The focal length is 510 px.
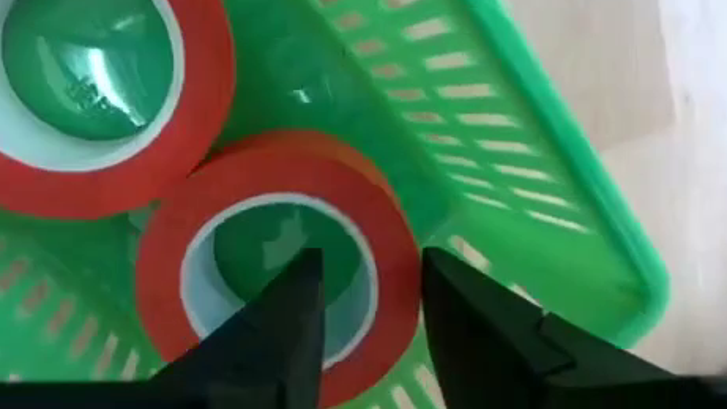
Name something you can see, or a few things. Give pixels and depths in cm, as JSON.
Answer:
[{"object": "small red tape roll", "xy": [259, 248], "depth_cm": 13.4}, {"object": "larger red roll", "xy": [46, 57], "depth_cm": 10.8}]

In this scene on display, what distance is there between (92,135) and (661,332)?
0.189m

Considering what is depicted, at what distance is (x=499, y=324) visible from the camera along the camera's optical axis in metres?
0.077

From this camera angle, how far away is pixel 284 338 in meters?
0.068

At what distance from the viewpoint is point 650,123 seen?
0.159m

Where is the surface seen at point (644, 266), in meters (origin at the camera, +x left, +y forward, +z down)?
(-0.051, 0.097, 0.011)

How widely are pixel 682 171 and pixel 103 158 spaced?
6.59 inches

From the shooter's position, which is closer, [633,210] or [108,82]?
[108,82]

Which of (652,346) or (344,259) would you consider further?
(652,346)

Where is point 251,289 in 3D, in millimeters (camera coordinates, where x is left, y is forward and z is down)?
(30, 137, 23)

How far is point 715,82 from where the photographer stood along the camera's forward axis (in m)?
0.162

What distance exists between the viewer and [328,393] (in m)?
0.110

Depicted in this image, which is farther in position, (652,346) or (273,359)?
(652,346)

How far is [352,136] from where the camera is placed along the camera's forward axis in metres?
0.133

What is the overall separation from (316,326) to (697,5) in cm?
14.9

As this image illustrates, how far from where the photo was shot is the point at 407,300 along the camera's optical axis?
10.6cm

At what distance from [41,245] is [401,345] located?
0.089 meters

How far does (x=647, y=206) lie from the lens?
6.58 inches
